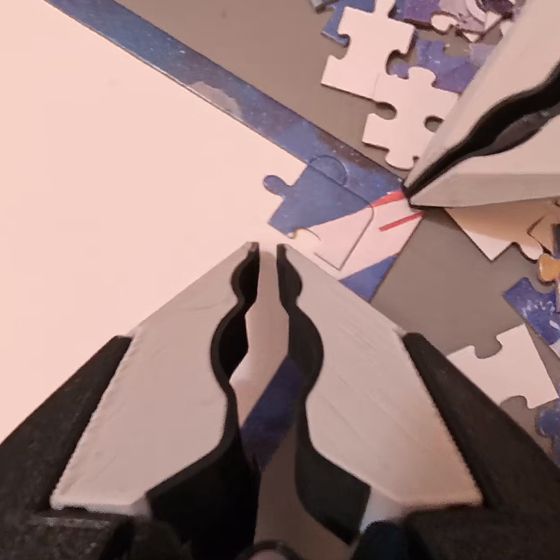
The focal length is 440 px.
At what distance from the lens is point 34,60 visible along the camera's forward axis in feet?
0.561

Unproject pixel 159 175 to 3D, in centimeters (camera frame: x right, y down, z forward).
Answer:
(-4.5, -3.8, 16.4)

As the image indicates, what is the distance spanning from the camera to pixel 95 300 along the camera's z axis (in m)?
0.156

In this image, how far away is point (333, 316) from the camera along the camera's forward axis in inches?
3.98

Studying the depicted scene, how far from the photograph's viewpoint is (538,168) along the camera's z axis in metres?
0.123

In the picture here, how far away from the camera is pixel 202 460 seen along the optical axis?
2.67 inches

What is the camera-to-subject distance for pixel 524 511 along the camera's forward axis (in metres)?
0.062

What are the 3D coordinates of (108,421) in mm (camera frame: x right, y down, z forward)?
(-29, 24, 74)

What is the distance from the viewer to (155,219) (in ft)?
0.531

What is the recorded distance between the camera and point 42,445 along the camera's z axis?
0.070m

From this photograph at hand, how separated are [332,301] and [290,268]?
2.0 cm

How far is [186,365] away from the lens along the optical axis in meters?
0.086

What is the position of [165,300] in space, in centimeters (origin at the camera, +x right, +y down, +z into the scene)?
(-4.1, 0.8, 15.7)
